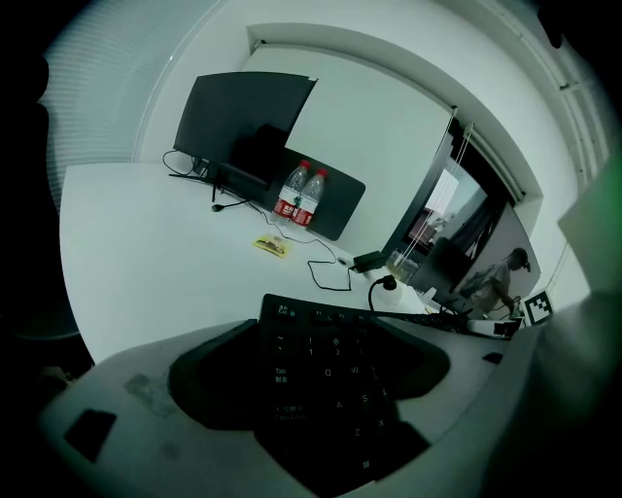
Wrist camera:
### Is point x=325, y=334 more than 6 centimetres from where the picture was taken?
Yep.

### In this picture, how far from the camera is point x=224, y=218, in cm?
34.1 centimetres.

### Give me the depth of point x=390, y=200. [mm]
643 millimetres.

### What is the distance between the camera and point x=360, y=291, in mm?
337 millimetres.

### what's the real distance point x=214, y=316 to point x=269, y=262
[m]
0.153 metres.

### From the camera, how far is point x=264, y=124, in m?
0.337 metres.

